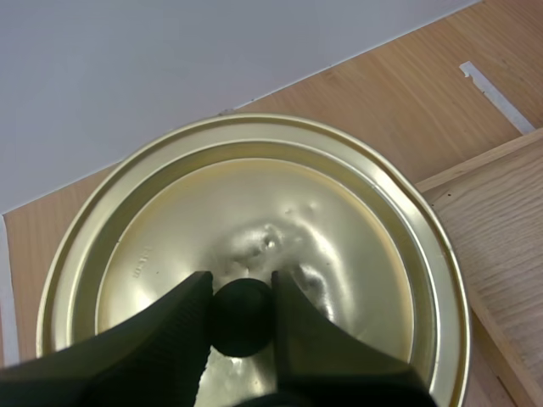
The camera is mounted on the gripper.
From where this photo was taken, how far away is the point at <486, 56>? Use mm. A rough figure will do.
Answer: ~300mm.
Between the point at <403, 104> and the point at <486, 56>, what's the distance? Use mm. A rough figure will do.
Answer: ~93mm.
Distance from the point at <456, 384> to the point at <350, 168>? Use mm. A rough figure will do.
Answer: ~91mm.
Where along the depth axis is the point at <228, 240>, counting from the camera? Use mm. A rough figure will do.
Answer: ~145mm.
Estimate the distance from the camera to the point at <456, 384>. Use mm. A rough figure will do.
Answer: ~121mm.
